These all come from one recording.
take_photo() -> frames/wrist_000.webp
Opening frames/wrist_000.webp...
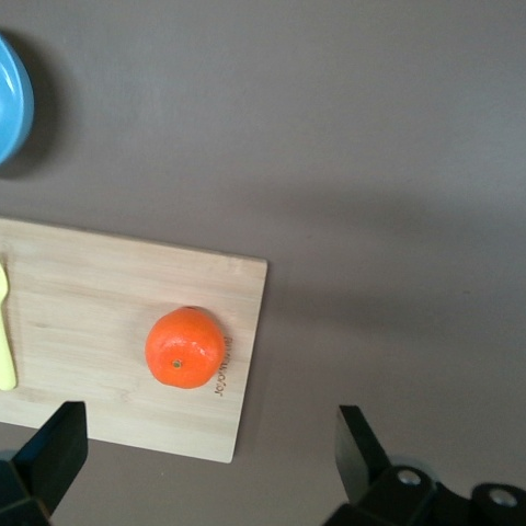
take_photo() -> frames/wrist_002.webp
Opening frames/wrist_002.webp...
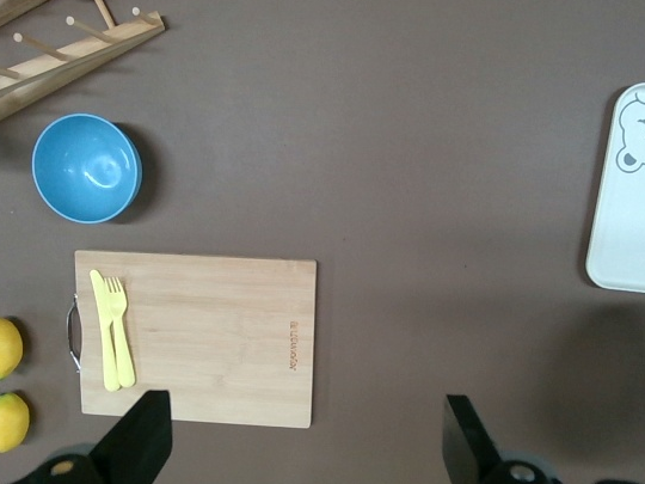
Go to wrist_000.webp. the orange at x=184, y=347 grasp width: 0.078 m
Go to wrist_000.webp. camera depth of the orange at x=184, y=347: 0.384 m
